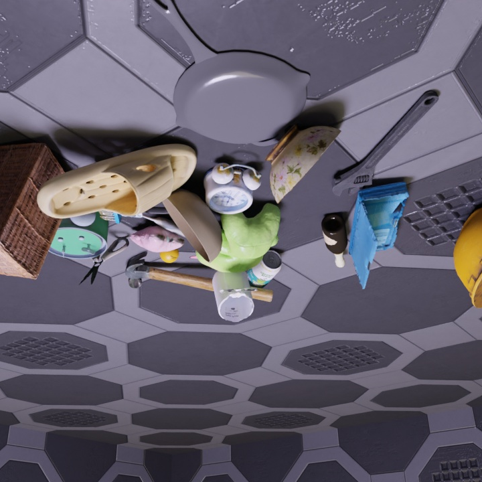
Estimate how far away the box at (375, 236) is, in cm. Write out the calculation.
Opposite edges: (393, 182), (362, 289)
True size ≈ 21.0 cm
Size in the image = sqrt((393 - 362)^2 + (289 - 182)^2) = 111 px
Focal length ≈ 610 px
Depth = focal length * true size / size in the image = 610 * 21.0 / 111 = 115.4 cm
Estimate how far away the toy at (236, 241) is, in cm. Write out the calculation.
Opposite edges: (199, 261), (279, 208)
True size ≈ 18.8 cm
Size in the image = sqrt((279 - 199)^2 + (261 - 208)^2) = 96 px
Depth = focal length * true size / size in the image = 610 * 18.8 / 96 = 119.5 cm
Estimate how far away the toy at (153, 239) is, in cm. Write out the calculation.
Opposite edges: (128, 237), (184, 242)
True size ≈ 11.2 cm
Size in the image = sqrt((184 - 128)^2 + (242 - 237)^2) = 56 px
Depth = focal length * true size / size in the image = 610 * 11.2 / 56 = 122.0 cm
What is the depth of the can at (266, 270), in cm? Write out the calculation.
Opposite edges: (280, 254), (250, 284)
True size ≈ 9.2 cm
Size in the image = sqrt((280 - 250)^2 + (284 - 254)^2) = 42 px
Depth = focal length * true size / size in the image = 610 * 9.2 / 42 = 133.6 cm
